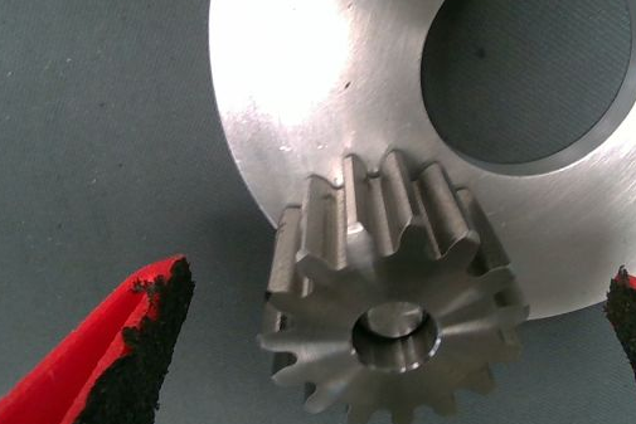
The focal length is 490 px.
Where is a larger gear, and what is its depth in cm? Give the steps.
Pixel: (396, 302)
Edges: (272, 271), (527, 314)
Span in the image = sqrt((527 - 272)^2 + (314 - 271)^2) = 259 px
Actual span: about 4.9 cm
Distance = focal length * actual span / span in the image = 490 * 4.9 / 259 = 9.3 cm
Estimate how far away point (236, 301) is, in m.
0.13
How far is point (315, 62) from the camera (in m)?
0.10
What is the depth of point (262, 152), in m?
0.11
